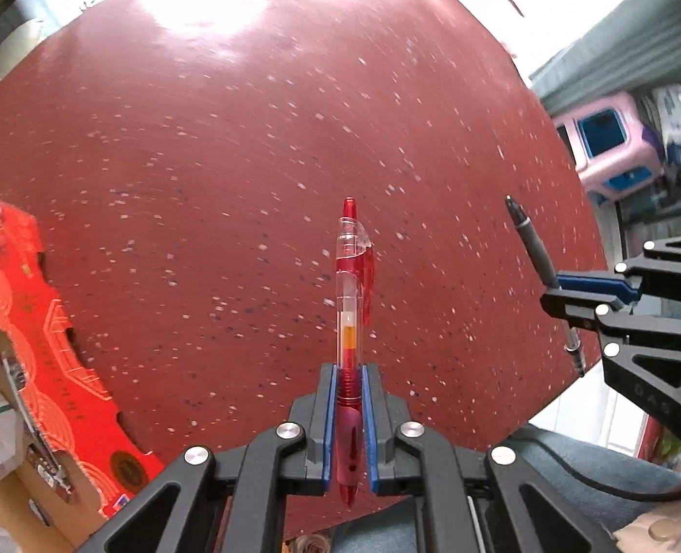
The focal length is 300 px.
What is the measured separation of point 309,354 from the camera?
176 millimetres

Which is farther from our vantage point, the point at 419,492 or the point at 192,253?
the point at 192,253

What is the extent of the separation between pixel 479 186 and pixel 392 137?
0.248 feet

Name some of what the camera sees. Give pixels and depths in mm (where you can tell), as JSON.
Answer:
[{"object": "red transparent pen", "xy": [350, 277]}, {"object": "round red speckled table", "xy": [208, 184], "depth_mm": 179}, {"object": "red patterned carton", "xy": [48, 335]}, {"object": "black pen", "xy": [532, 245], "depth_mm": 126}]

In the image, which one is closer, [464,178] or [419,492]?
[419,492]

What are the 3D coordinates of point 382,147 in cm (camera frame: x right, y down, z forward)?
(2.9, -9.2, 19.8)

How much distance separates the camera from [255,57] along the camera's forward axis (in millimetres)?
193

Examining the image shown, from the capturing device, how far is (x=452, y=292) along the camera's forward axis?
7.58 inches

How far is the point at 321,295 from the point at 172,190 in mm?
124

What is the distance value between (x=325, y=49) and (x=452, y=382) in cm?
28.2

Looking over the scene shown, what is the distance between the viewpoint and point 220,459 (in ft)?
0.222

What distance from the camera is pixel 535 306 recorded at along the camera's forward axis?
202mm

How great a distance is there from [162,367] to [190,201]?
109mm

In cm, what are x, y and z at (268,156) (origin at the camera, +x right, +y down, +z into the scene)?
(-4.8, -8.1, 18.6)

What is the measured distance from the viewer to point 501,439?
7.32 inches

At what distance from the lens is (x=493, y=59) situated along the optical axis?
0.750ft

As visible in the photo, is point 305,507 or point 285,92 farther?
point 285,92

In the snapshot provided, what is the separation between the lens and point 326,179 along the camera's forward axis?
190 millimetres
